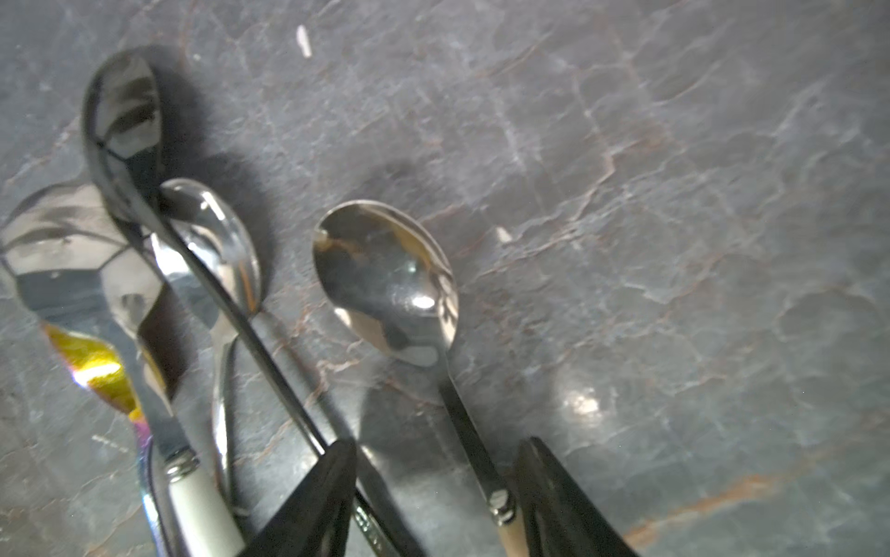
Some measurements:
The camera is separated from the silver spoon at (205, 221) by 95 mm.
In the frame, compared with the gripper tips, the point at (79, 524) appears lower.
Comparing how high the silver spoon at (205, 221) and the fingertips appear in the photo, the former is higher.
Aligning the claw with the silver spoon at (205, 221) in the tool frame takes 71 mm to the left and 60 mm up.
